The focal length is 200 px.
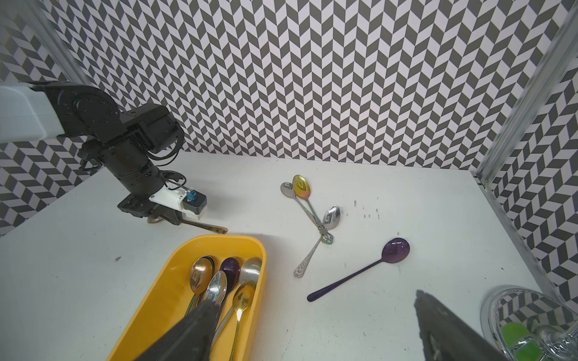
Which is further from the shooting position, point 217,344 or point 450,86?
point 450,86

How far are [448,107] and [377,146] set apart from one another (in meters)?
0.171

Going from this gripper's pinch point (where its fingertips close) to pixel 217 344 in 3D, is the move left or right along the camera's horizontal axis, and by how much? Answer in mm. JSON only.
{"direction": "left", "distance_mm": 125}

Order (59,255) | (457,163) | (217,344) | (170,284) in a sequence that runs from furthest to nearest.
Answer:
(457,163) → (59,255) → (170,284) → (217,344)

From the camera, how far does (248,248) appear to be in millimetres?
362

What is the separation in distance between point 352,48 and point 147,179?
1.556 feet

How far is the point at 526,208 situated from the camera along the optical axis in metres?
0.437

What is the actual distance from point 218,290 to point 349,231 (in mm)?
273

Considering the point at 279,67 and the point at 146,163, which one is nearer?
the point at 146,163

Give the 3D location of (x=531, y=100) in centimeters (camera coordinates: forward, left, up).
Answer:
(42.2, -48.7, 17.0)

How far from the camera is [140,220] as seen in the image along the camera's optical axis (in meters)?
0.467

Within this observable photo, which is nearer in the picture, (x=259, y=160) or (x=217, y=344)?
(x=217, y=344)

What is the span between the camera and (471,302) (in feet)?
1.093

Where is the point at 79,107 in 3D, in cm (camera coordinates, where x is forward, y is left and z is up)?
(26.8, 29.2, 9.8)

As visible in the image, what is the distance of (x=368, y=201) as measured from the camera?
49.8 centimetres

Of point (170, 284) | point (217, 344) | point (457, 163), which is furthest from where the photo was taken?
point (457, 163)

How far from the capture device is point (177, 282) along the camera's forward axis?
1.128 ft

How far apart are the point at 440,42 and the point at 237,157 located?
56.9 centimetres

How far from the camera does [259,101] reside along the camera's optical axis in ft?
1.778

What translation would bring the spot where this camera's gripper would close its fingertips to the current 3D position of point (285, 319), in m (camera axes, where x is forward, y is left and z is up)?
(0.224, 0.026, -0.144)

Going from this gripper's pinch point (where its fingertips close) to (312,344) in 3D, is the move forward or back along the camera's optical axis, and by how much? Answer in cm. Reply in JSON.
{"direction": "forward", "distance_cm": 20.2}

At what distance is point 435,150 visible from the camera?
53.4 centimetres

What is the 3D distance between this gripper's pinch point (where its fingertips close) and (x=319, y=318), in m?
0.268

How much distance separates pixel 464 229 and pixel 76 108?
2.300 ft

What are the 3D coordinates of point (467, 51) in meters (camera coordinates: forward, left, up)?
(0.404, -0.337, 0.255)

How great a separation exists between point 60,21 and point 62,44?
0.202ft

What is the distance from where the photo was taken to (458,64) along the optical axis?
419 millimetres
